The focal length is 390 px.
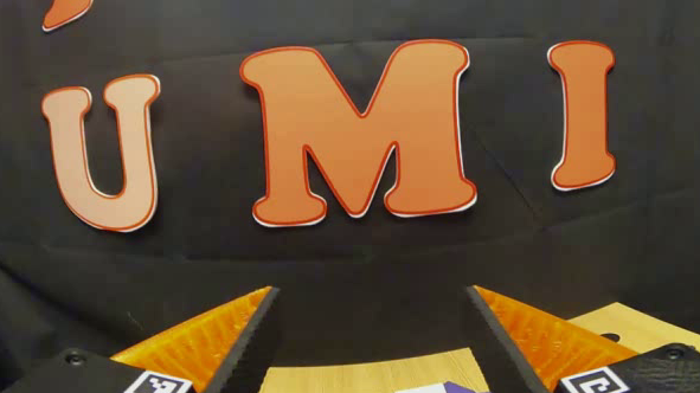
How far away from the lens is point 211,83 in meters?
0.63

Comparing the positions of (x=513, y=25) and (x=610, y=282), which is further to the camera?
(x=610, y=282)

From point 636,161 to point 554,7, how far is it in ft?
1.38

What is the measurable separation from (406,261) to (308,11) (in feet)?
1.82

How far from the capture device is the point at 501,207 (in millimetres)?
665

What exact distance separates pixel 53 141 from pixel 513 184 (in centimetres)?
97.1

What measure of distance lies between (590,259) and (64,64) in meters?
1.27

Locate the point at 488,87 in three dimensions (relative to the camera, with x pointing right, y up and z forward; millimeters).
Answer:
(251, 218, 622)

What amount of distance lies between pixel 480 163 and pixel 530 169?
104 mm

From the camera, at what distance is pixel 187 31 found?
61.5 cm

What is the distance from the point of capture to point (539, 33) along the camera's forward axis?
1.978ft

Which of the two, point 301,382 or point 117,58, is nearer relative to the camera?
point 117,58

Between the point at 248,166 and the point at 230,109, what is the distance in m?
0.12

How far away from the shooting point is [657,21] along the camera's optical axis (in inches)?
23.29

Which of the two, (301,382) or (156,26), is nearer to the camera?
(156,26)

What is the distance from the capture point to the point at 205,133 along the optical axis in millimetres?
644

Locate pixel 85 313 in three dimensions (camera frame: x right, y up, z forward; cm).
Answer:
(-63.7, -36.0, 72.1)

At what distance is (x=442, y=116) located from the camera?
2.055ft

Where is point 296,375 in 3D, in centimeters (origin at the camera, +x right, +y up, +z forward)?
(-12.6, -47.8, 78.4)

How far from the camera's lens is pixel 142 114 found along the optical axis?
2.095 feet

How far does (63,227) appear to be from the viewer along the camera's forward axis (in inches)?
26.76
